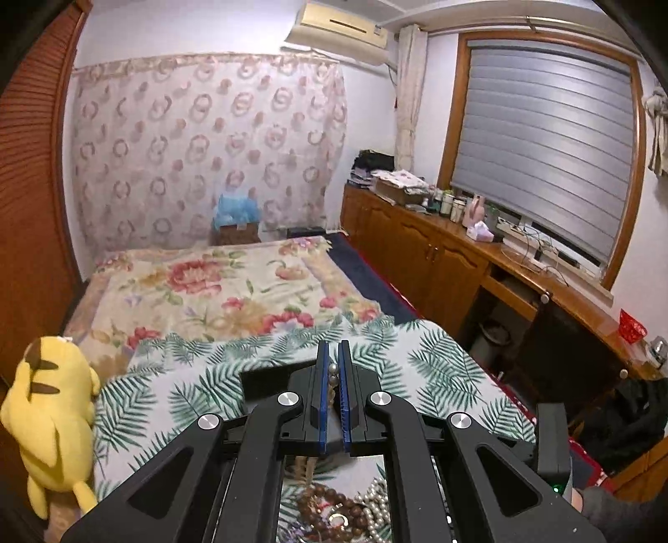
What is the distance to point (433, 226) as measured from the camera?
4.949 feet

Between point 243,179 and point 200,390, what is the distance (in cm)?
190.3

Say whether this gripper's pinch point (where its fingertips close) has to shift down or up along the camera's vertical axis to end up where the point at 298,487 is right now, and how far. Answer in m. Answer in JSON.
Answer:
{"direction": "down", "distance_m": 0.211}

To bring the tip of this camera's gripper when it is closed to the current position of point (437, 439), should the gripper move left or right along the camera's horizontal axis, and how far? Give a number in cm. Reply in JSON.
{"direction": "right", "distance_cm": 3.3}

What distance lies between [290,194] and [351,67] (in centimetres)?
131.8

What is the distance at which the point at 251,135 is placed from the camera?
1.690m

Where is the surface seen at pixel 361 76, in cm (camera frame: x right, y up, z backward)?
(24.9, 186.5, -173.8)

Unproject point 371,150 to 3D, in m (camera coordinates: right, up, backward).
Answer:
(0.342, 1.209, -2.088)

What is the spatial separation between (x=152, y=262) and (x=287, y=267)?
71.7cm

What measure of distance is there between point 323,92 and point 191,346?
207.9cm

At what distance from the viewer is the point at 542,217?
3.972 feet

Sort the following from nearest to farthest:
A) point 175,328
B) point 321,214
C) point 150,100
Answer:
point 175,328 < point 150,100 < point 321,214

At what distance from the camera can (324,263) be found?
135.6 centimetres

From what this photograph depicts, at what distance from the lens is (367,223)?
2.092m

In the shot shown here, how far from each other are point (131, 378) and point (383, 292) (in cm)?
104.6

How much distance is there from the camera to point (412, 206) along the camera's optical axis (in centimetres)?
172.5

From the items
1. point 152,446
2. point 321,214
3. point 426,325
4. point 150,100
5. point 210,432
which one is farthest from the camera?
point 321,214

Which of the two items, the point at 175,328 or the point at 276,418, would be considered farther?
the point at 175,328

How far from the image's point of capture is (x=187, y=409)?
29.5cm

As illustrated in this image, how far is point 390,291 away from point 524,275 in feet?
2.359

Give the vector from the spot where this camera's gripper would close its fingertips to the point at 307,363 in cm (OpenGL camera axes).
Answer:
(-3.6, -7.7, -21.9)

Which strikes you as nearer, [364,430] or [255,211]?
[364,430]

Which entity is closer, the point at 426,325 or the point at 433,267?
the point at 426,325

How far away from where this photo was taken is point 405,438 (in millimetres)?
60

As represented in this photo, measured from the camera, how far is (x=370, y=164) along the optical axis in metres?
2.025

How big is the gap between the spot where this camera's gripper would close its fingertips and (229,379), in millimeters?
299

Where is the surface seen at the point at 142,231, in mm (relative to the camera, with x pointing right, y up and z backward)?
(-1522, 422, -1602)
